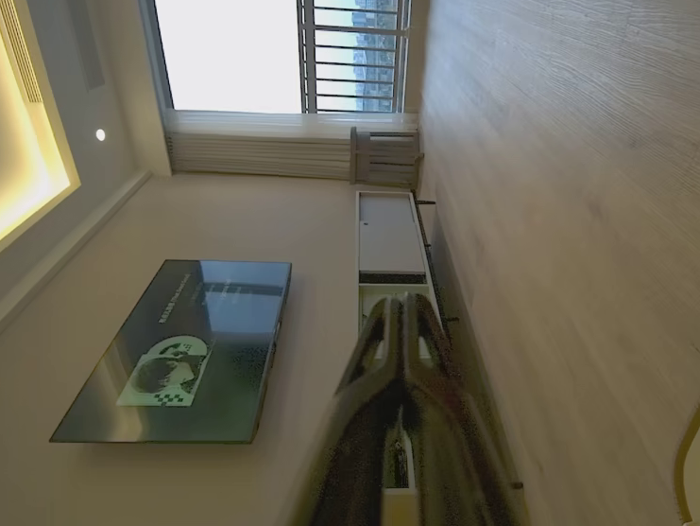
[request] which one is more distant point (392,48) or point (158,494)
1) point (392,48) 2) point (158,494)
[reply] 1
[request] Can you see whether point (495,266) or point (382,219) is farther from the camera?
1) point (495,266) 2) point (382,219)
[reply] 2
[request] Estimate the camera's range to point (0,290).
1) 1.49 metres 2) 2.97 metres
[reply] 2
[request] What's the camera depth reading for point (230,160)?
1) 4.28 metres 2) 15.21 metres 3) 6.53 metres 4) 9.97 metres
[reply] 1
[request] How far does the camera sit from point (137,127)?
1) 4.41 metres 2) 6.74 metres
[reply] 1
